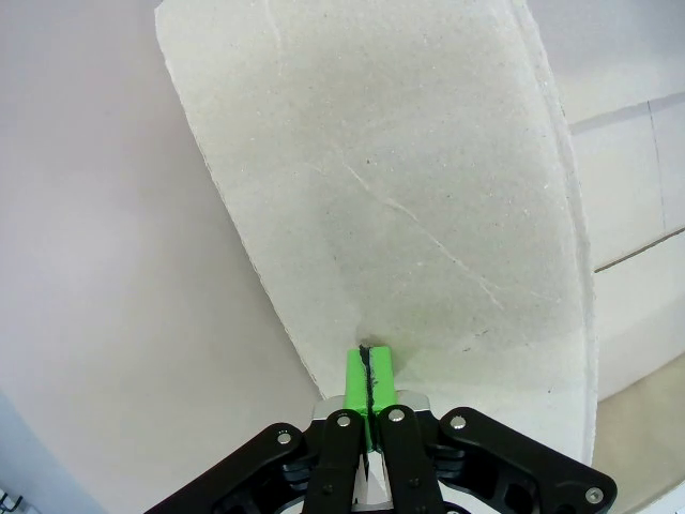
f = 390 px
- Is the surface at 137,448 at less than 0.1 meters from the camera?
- No
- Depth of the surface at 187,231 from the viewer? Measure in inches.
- Roughly 8.1 inches from the viewpoint.
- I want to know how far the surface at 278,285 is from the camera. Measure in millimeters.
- Its depth is about 156 millimeters.
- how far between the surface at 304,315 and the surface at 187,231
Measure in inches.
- Best guess: 3.7 inches.
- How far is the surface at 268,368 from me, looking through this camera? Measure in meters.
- Approximately 0.238 meters.
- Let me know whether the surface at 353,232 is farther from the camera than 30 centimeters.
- No
